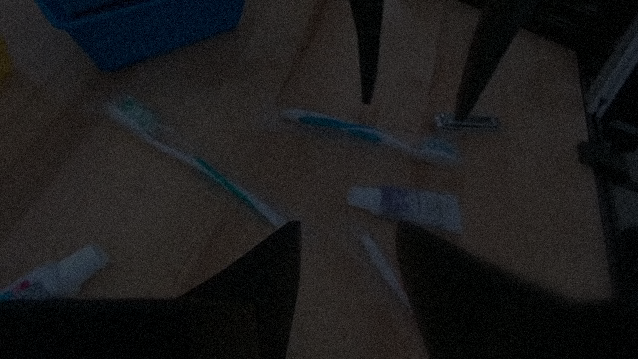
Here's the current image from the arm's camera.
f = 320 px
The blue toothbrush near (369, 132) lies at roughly 28.3 centimetres from the camera.
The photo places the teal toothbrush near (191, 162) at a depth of 23.5 centimetres.
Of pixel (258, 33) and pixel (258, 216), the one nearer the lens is pixel (258, 216).
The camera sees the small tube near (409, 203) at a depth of 25.3 centimetres.
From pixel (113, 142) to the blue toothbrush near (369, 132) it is 20.1 centimetres.
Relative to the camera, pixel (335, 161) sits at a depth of 27.3 centimetres.
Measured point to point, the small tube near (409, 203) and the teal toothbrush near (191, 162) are 16.7 centimetres apart.
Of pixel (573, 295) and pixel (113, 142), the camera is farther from pixel (573, 295).
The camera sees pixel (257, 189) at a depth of 24.6 centimetres.
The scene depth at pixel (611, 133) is 37.7 centimetres.
